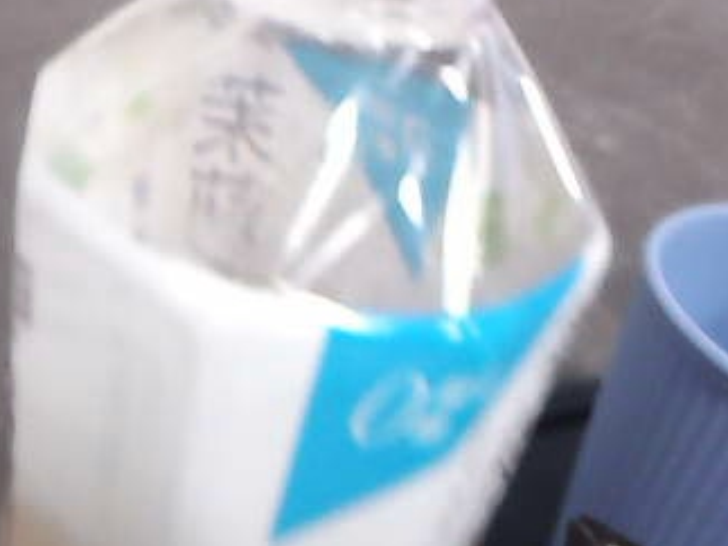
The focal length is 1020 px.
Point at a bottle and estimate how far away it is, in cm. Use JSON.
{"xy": [314, 238], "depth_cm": 9.6}
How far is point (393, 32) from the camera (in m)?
0.101
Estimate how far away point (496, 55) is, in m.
0.115
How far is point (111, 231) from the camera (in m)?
0.096
